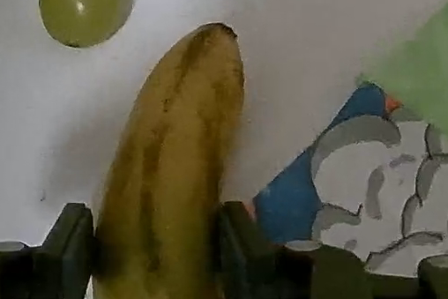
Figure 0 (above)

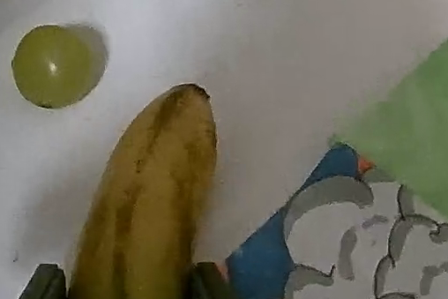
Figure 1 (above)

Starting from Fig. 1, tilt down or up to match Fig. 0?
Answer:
Down
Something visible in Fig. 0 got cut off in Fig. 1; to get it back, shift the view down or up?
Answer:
Down
